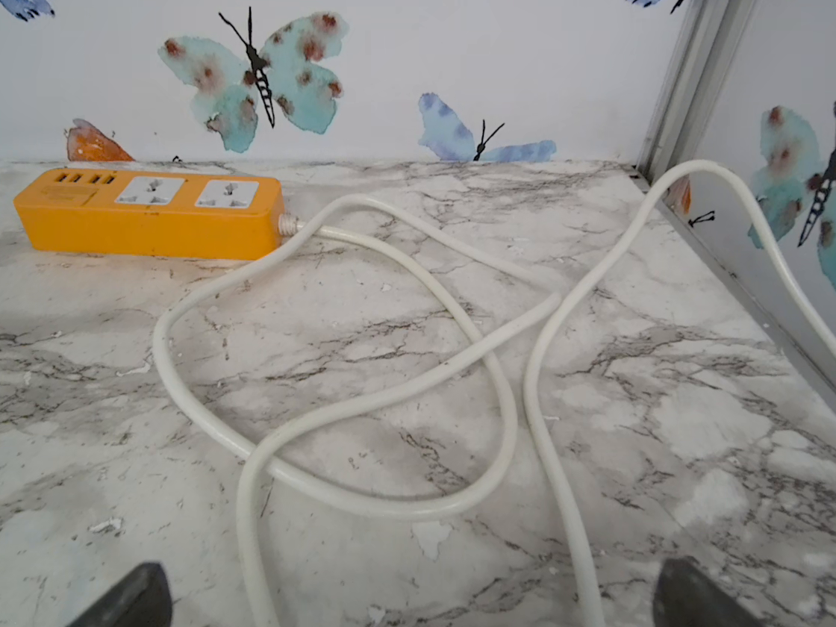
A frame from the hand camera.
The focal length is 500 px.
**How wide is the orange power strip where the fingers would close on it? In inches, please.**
roughly 2.2 in

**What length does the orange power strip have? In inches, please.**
roughly 6.5 in

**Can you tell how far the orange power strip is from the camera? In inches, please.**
roughly 12.1 in

